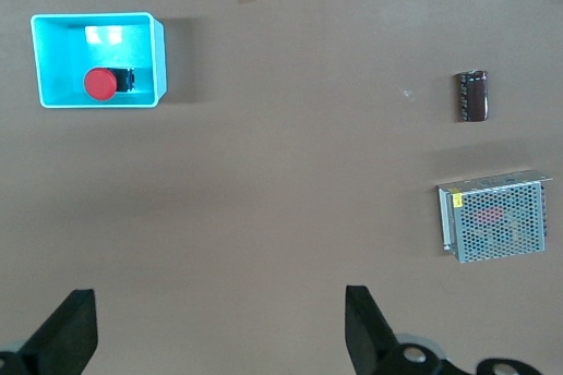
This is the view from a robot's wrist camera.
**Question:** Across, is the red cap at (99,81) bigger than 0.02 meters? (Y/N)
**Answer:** Y

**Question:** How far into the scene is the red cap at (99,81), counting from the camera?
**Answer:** 19.3 inches

